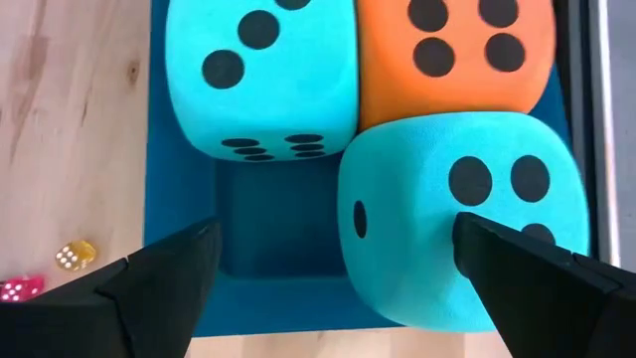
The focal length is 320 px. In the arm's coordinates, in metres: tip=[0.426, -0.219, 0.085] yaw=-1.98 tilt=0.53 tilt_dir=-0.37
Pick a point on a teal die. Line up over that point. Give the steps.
Teal die: at (435, 165)
Going straight down, the gripper lands at: (341, 232)
Error right in the picture ≈ 0.032 m
Error up in the picture ≈ 0.024 m
Picture right, in the arm's axes = (cos(yaw), sin(yaw)) = (cos(-1.98), sin(-1.98)) = (-0.398, -0.917)
Picture up, in the arm's axes = (-sin(yaw), cos(yaw)) = (0.917, -0.398)
Move = error right × picture right + error up × picture up = 0.032 × (-0.398, -0.917) + 0.024 × (0.917, -0.398) = (0.009, -0.039) m
Target = tip + move = (0.426, -0.219) + (0.009, -0.039) = (0.435, -0.258) m
Distance to move = √(0.009² + (-0.039)²) = 0.040 m
Lined up already (within 0.02 m)? 0.040 ≥ 0.02, so no
